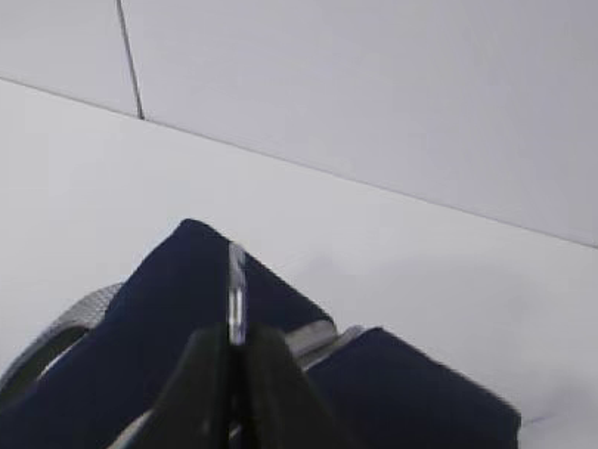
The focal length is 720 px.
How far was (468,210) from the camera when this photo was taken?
1.857 feet

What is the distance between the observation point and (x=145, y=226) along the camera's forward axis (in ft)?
1.847

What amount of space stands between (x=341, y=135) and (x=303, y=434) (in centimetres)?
51.4

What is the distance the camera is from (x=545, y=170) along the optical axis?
0.513 m

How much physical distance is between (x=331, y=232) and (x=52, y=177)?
25.4 centimetres

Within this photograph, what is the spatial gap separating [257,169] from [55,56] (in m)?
0.260

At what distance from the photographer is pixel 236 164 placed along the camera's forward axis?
2.023 ft

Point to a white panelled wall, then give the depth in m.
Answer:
[384,58], 0.527 m

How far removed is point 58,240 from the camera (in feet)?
1.824

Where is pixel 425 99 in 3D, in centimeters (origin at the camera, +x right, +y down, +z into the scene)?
(9.1, -9.0, 53.1)

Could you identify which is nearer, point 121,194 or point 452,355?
point 452,355

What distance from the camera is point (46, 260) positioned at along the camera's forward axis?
0.539m

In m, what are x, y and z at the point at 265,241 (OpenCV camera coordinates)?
(-0.025, 0.013, 0.541)

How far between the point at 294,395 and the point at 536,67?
1.399 feet

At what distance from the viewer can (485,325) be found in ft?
1.536

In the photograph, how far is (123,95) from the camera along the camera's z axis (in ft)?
2.279
